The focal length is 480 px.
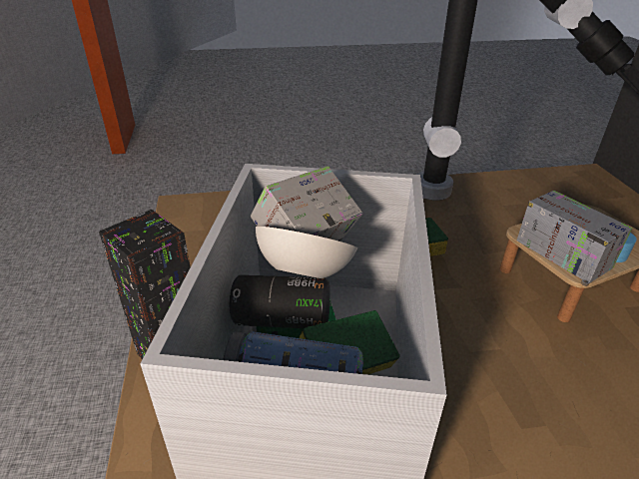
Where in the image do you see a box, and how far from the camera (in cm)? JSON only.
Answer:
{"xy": [573, 235], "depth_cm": 70.7}

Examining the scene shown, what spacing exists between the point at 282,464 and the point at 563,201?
1.895 feet

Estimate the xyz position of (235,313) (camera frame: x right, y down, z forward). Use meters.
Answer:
(-0.106, 0.093, 0.601)

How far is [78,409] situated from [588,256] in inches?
56.88

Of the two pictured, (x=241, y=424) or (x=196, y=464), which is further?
(x=196, y=464)

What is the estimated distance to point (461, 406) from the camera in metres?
0.637

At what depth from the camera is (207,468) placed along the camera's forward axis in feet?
1.658

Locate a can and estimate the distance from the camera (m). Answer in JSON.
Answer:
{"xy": [280, 301], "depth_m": 0.592}

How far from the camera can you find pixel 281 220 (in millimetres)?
584

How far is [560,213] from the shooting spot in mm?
725

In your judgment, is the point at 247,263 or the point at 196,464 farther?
the point at 247,263

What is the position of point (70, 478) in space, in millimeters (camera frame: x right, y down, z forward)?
(-669, 643, 1288)

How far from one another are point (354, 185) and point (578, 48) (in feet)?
2.022

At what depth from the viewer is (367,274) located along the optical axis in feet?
2.632

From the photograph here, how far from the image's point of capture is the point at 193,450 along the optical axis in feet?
1.598

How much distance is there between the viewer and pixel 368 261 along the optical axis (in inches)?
30.95

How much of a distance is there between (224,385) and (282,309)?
0.183 metres

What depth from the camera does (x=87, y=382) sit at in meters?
1.538

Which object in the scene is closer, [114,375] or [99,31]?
[114,375]
